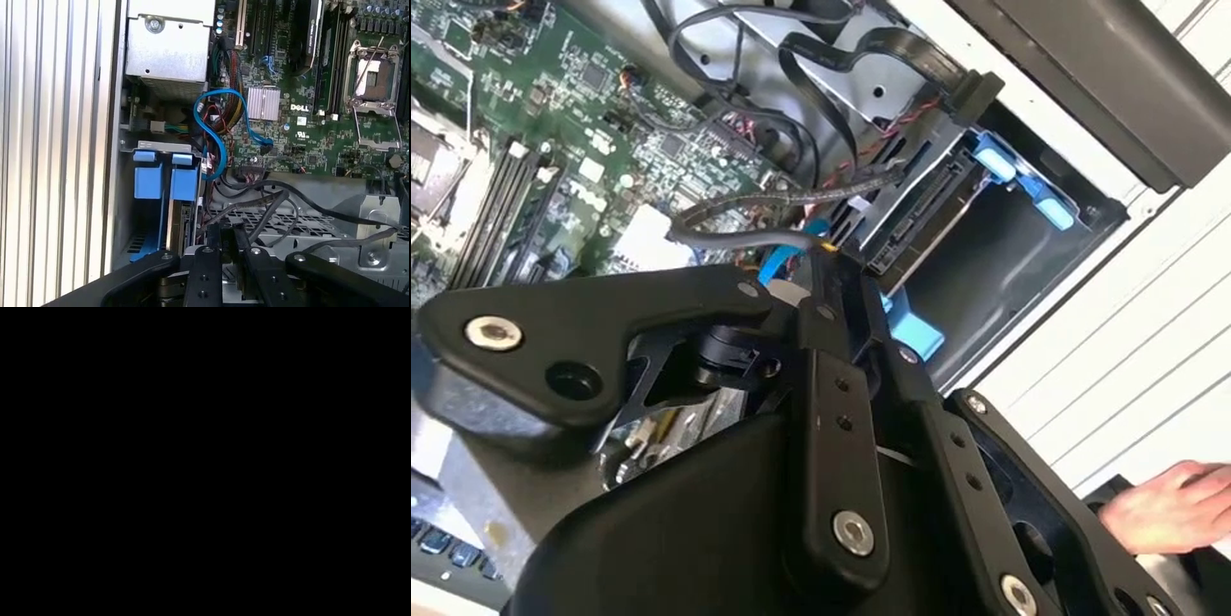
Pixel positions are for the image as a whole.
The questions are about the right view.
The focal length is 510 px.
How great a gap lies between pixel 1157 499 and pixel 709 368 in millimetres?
675

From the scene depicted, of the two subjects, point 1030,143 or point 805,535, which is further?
point 1030,143

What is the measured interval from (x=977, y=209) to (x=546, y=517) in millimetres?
290

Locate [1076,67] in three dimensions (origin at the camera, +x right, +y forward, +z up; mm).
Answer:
(83, 162, 77)

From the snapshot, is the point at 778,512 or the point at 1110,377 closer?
the point at 778,512

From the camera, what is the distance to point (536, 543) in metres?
0.060

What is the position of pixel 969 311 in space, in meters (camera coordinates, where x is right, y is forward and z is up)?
(0.074, 0.252, -0.003)

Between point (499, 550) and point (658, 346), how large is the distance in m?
0.041

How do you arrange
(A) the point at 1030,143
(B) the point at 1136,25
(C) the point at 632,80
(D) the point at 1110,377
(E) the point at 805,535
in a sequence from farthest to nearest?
1. (D) the point at 1110,377
2. (C) the point at 632,80
3. (A) the point at 1030,143
4. (B) the point at 1136,25
5. (E) the point at 805,535

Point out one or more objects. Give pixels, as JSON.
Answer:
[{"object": "thin grey wire", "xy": [732, 240]}]

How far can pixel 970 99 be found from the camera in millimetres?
133

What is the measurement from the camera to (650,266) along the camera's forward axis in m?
0.357

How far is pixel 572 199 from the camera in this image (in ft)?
1.126

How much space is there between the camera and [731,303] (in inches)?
4.24

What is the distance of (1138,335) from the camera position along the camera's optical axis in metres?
0.386

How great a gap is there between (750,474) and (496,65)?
1.134 ft

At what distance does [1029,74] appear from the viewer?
6.46 inches

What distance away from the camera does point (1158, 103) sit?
16.6 cm
